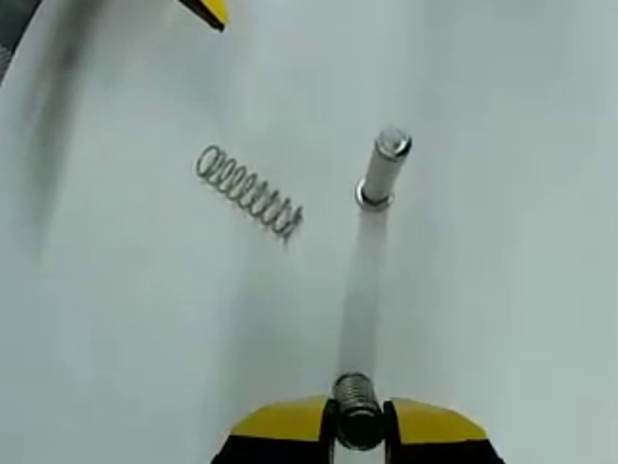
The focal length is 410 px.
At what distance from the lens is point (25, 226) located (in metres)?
0.181

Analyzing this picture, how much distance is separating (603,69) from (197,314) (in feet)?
0.871

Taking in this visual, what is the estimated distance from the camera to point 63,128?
191 mm

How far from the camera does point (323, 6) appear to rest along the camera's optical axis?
0.198 metres

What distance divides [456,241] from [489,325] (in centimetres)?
4.0

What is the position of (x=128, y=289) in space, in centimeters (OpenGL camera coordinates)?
(-8.3, -2.6, -17.2)

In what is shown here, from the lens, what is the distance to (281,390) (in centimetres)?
16.0

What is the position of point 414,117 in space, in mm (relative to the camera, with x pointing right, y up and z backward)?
(50, 55, -182)

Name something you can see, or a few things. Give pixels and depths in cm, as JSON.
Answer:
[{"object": "loose spring", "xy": [248, 189], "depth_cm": 17.8}]

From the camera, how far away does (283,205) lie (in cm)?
17.4

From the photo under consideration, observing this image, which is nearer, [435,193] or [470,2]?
[435,193]

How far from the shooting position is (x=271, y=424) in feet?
0.311

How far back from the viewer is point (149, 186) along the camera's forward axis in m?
0.181

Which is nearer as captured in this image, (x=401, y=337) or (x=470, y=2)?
(x=401, y=337)

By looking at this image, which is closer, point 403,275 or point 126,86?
point 403,275

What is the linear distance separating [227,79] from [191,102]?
2.1 cm

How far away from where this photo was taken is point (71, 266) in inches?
6.89

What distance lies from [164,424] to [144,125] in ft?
0.468
